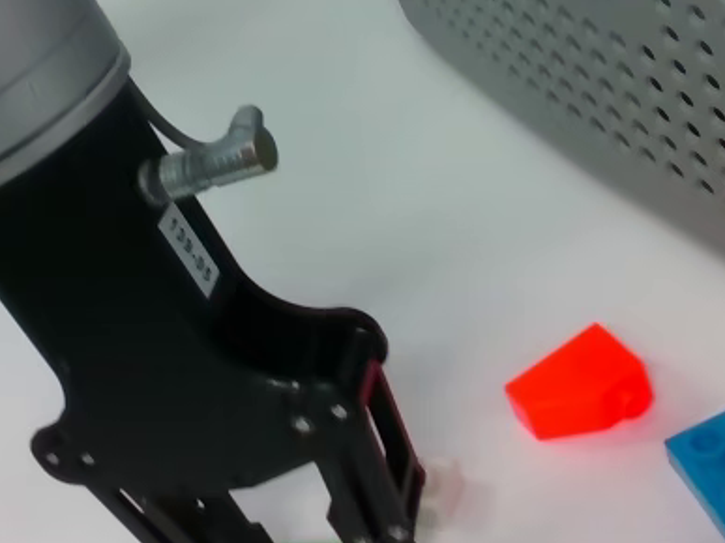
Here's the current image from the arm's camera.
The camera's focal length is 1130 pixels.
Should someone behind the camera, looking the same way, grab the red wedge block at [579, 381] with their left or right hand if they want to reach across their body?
left
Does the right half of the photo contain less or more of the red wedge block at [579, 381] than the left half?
more
